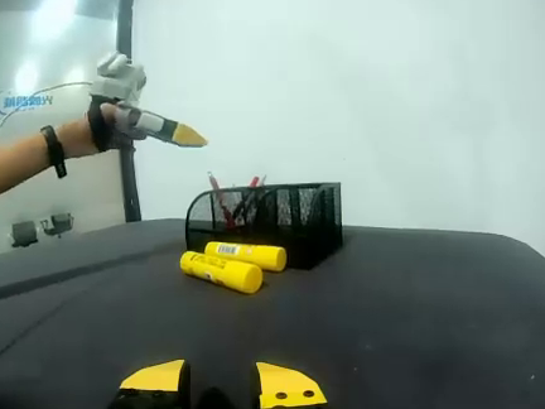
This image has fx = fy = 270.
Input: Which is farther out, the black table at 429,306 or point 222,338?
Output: the black table at 429,306
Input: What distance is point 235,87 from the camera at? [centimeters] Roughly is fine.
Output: 70 cm
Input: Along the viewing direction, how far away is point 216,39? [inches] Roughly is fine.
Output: 28 in
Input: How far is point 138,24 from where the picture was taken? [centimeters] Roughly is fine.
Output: 90 cm
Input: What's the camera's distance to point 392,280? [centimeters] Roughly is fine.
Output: 26 cm
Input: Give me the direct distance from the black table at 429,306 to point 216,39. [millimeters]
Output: 841 mm
